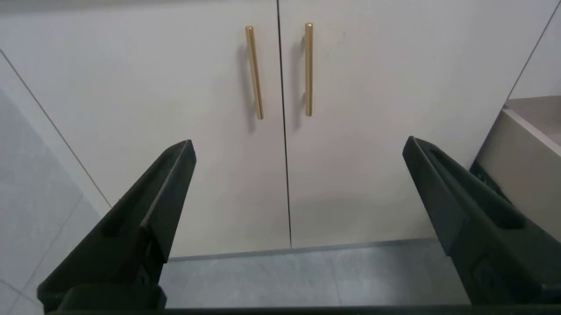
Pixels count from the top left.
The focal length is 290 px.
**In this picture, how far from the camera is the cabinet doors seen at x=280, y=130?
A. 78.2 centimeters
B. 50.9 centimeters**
B

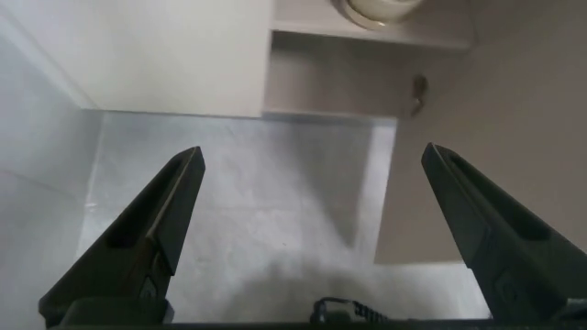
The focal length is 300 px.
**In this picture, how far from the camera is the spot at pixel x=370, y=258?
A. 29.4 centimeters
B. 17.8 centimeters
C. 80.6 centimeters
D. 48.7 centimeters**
C

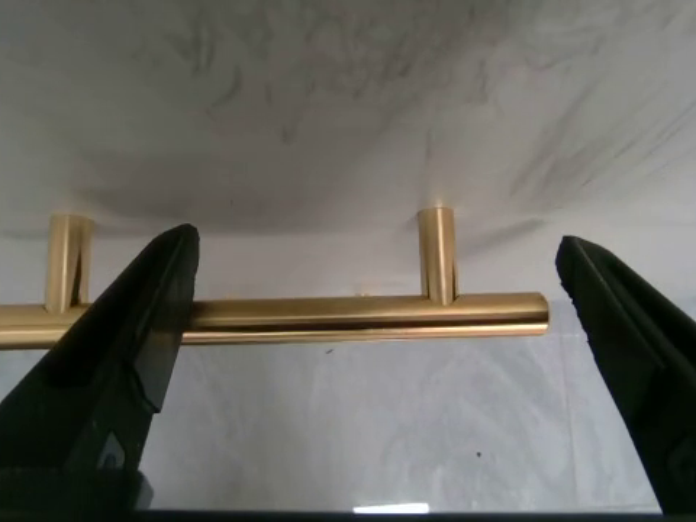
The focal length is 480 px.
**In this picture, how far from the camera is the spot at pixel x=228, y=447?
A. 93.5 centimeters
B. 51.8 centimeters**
B

